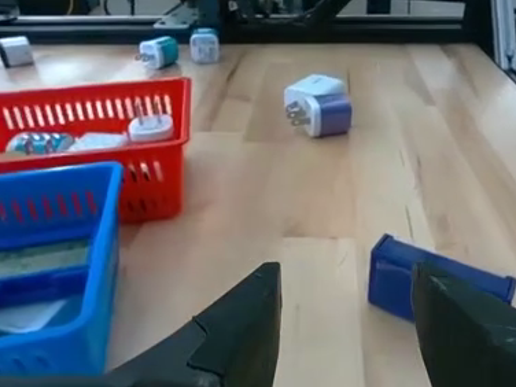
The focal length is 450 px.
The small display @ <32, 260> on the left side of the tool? Yes.
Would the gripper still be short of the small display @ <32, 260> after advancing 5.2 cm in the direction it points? Yes.
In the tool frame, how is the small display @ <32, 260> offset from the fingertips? Left: 13.9 cm, down: 4.0 cm, forward: 8.7 cm.
